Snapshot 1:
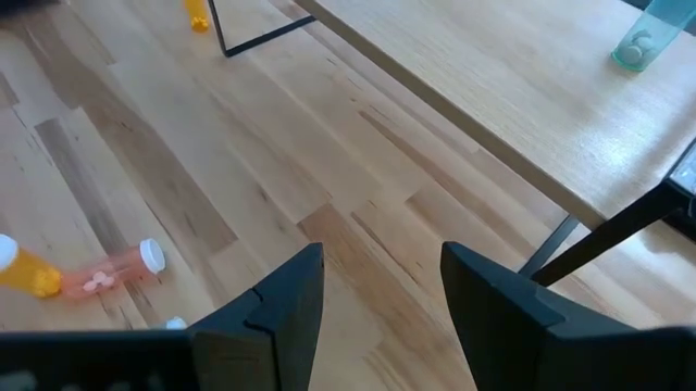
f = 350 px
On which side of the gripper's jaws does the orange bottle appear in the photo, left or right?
left
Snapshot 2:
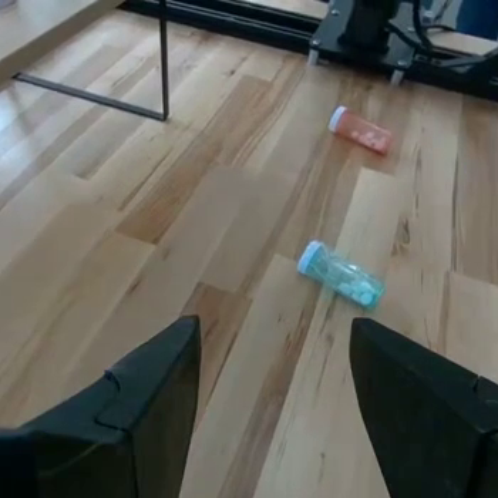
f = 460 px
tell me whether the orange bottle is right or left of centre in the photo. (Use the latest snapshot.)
right
